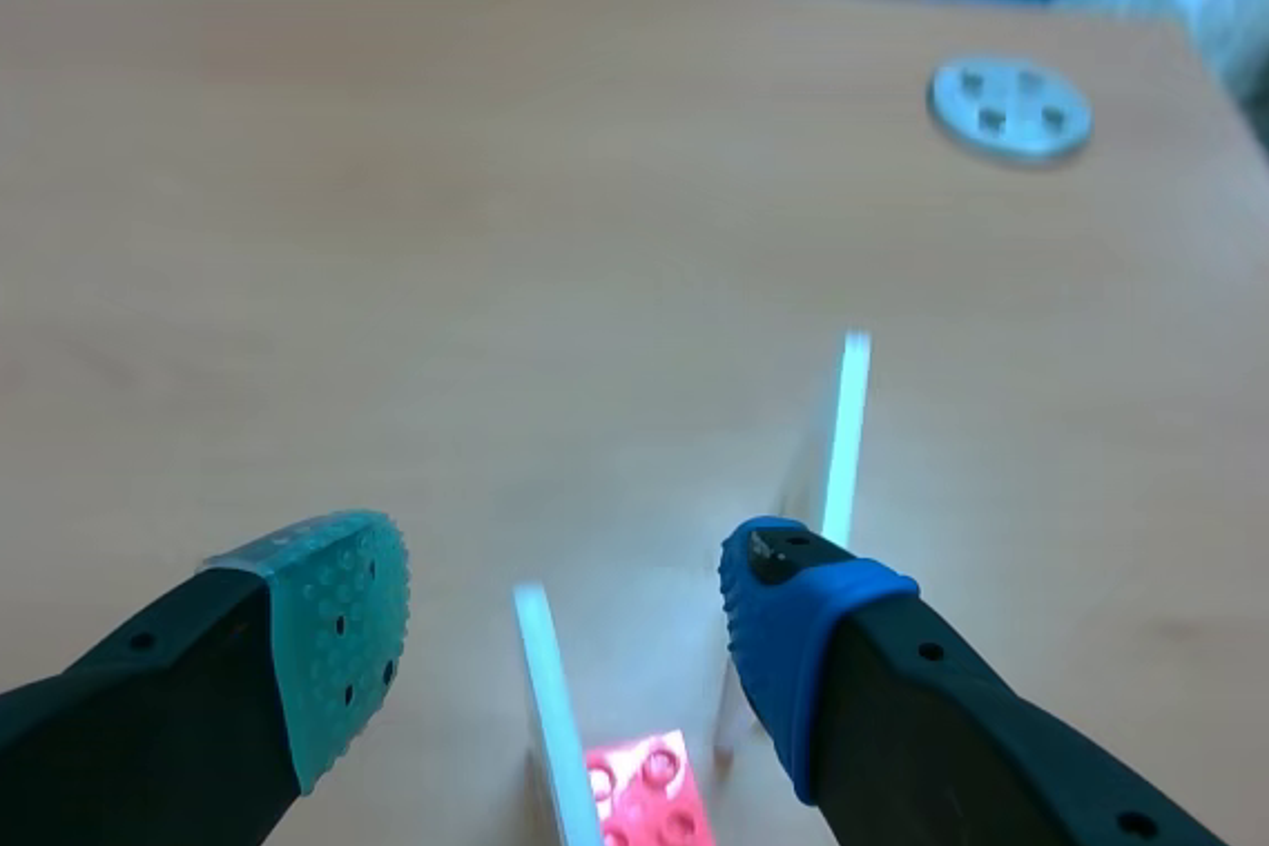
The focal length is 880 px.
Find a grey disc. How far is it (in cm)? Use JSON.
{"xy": [1011, 101], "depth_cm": 43.6}
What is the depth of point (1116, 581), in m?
0.29
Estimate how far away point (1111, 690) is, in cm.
27.1
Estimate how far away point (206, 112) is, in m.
0.38
